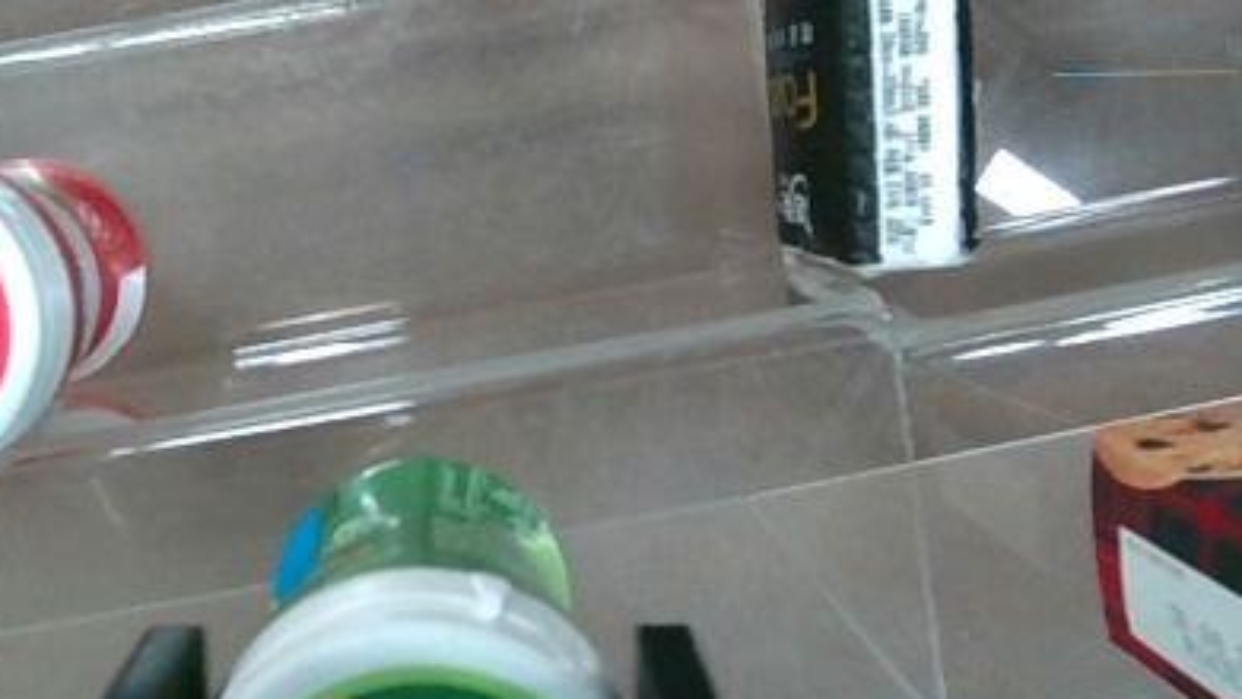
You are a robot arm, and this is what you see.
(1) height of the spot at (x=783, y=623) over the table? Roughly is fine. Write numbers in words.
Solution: Fourteen centimetres
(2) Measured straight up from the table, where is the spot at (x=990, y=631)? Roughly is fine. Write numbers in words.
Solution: Fifteen centimetres
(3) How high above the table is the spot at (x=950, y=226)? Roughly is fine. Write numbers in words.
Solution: Fourteen centimetres
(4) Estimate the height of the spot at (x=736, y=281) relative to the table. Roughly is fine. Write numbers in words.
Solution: Zero centimetres
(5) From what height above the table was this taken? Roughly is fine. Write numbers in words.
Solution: Thirty-six centimetres
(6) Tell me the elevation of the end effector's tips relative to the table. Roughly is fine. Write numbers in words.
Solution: Twenty-one centimetres
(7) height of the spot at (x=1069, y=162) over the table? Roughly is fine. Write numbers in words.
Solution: Two centimetres
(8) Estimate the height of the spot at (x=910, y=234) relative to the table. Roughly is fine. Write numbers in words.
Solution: Fourteen centimetres
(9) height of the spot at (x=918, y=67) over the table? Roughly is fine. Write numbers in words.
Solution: Fourteen centimetres
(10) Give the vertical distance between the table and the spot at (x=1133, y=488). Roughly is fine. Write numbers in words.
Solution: Sixteen centimetres
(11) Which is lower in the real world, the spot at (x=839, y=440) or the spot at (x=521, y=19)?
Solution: The spot at (x=521, y=19)
